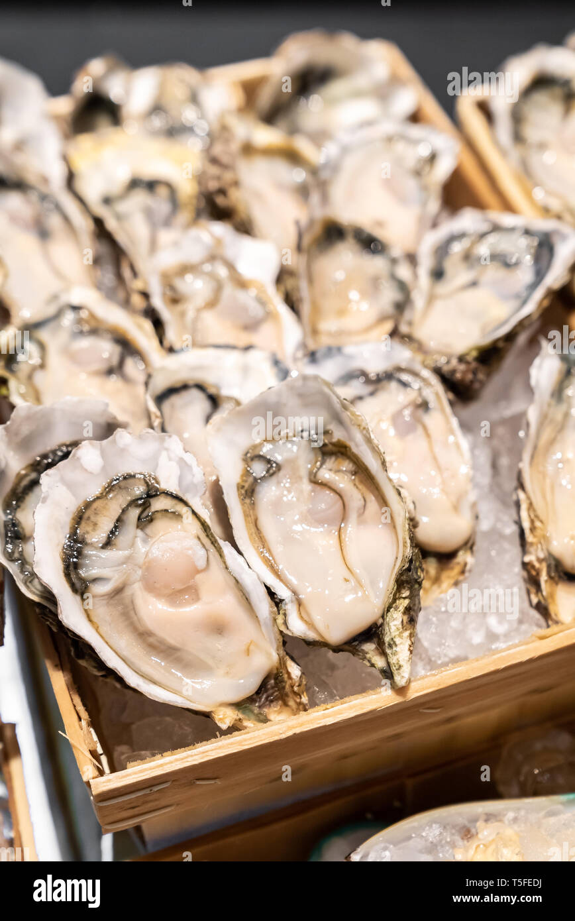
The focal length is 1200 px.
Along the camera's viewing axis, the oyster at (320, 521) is 405 mm out.
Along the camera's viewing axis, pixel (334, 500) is 404 mm out.
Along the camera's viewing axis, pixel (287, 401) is 393 mm out.
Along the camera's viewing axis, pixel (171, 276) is 483 mm out.
